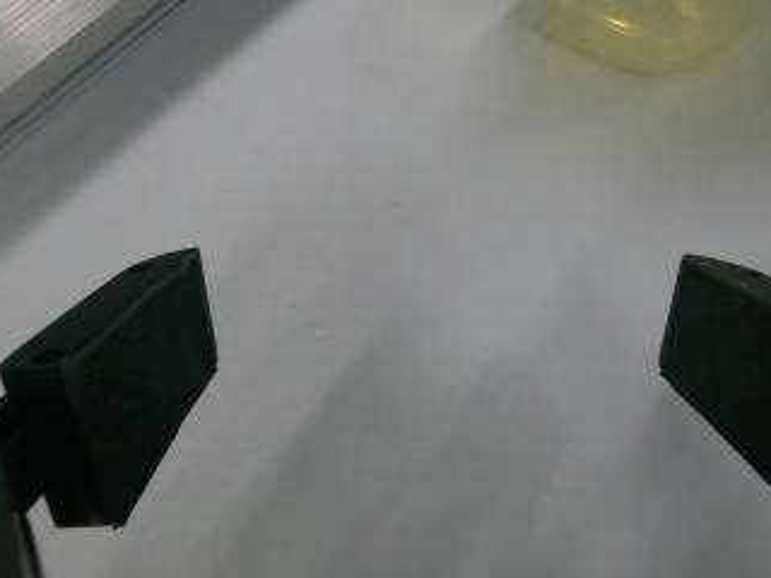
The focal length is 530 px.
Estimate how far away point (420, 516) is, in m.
0.117
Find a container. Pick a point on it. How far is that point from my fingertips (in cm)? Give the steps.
Where the fingertips would meet: pixel (449, 298), depth ~ 11.2 cm
Container: pixel (637, 25), depth ~ 17.2 cm
Forward = object depth - fingertip depth = 17.2 - 11.2 = 6.0 cm
Right of the fingertips ~ 6.8 cm
Down from the fingertips ~ -8.9 cm
Total distance = sqrt(forward**2 + right**2 + down**2) = sqrt(6.0**2 + 6.8**2 + (-8.9)**2) = 12.7 cm
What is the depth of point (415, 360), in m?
0.133
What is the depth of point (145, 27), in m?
0.201
